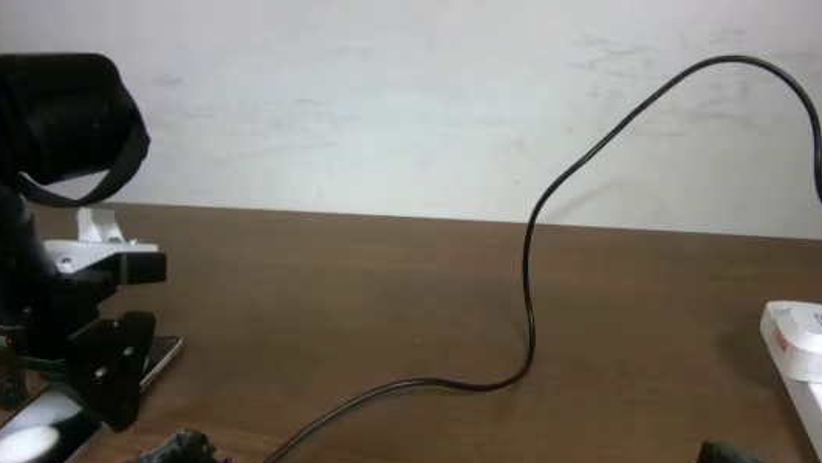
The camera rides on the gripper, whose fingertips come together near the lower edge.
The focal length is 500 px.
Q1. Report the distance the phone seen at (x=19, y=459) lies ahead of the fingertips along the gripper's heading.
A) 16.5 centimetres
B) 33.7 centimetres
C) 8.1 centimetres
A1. A) 16.5 centimetres

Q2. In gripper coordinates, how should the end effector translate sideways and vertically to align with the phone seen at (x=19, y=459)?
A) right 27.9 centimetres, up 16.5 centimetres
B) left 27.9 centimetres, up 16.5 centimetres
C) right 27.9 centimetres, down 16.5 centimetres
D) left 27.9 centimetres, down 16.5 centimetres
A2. D) left 27.9 centimetres, down 16.5 centimetres

